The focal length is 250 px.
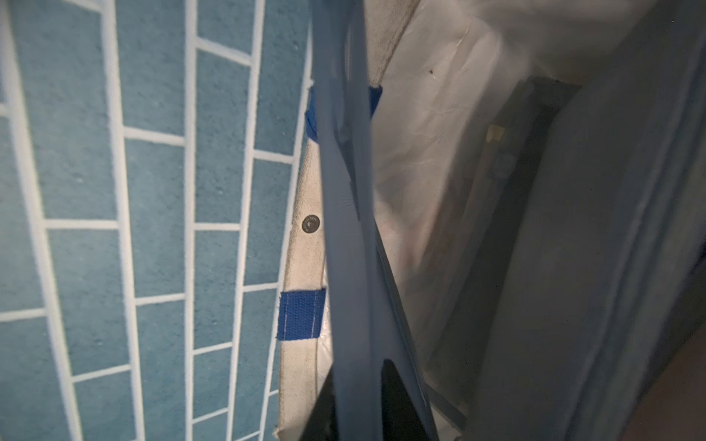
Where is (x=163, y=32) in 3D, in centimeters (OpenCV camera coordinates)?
(-12.2, -11.5, 15.6)

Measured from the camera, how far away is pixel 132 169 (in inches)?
6.74

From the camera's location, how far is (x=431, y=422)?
0.277 feet

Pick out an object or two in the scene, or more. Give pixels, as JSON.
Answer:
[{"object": "grey-blue pencil pouch", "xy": [343, 191]}]

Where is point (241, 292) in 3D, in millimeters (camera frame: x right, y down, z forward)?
(-113, 61, 246)

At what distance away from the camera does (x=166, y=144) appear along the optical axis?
0.577ft

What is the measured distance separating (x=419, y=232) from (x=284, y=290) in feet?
0.395

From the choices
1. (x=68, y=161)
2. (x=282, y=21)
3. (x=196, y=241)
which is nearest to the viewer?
(x=68, y=161)

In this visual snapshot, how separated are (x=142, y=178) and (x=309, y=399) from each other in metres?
0.198

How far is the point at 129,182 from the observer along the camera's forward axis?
0.173 meters

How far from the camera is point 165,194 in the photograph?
18.6 centimetres

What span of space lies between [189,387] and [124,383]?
54 mm

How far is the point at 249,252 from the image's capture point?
235 mm

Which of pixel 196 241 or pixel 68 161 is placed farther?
pixel 196 241

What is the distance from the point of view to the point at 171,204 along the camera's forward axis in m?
0.190

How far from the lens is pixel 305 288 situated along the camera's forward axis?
7.71 inches

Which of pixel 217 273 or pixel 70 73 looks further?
pixel 217 273
